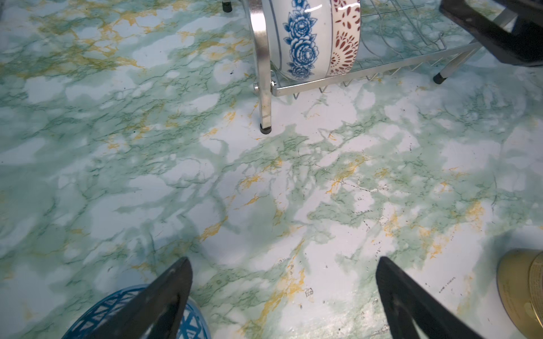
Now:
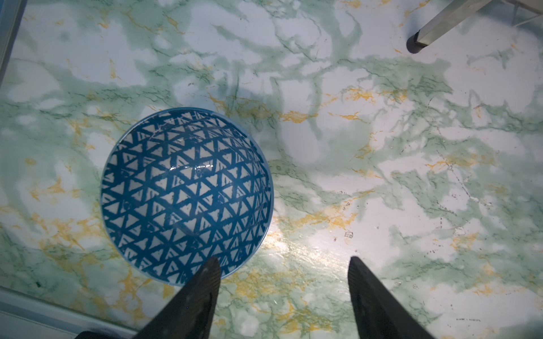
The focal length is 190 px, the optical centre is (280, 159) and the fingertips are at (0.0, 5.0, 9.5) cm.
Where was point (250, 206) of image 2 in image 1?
out of view
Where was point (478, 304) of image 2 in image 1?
[441, 264]
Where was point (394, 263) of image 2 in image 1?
[360, 285]
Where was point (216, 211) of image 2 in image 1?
out of view
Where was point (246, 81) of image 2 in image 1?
[158, 232]
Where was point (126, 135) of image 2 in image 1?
out of view
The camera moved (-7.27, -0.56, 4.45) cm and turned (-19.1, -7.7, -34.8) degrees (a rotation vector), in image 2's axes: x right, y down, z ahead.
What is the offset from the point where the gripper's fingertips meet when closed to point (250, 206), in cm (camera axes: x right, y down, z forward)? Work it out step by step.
Match in image 1: out of view, so can't triangulate
Depth: about 17.0 cm
Right of the camera: about -2.6 cm
Down from the camera: about 4.0 cm
Offset = (right, down, depth) - fingertips = (-2.6, 4.0, 17.0) - (0.0, 5.0, 9.5) = (-2.6, -1.0, 7.5) cm
Would the fingertips close on that exact spot? no
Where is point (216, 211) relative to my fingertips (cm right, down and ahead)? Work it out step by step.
Match in image 1: out of view, so can't triangulate
Depth: about 17.9 cm
Right of the camera: about -6.0 cm
Down from the camera: about 4.6 cm
Offset = (right, down, depth) - fingertips = (-6.0, 4.6, 17.9) - (0.0, 5.0, 9.5) = (-6.0, -0.4, 8.4) cm
Would the fingertips close on that exact spot? no
